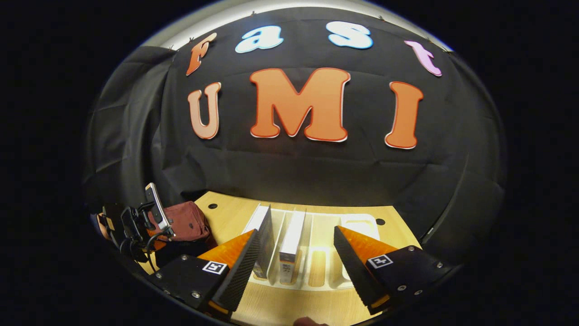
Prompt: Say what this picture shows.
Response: A fisheye view shows a gripper's two jaws over a light wooden table with a few objects on it, in front of a black cloth with large colourful letters.

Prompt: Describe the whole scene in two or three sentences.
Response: Two dark gripper jaws with orange parts and black-and-white markers reach over a light wooden surface holding upright, pale-coloured items and a whitish tray-like object. Behind it hangs a black cloth with big letters reading "Fast UMI". On the left there is a dark red item beside some black equipment and cables.

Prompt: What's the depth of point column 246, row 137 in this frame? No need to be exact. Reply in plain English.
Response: Roughly 24 inches from the viewpoint.

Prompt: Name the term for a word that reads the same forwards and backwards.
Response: A palindrome

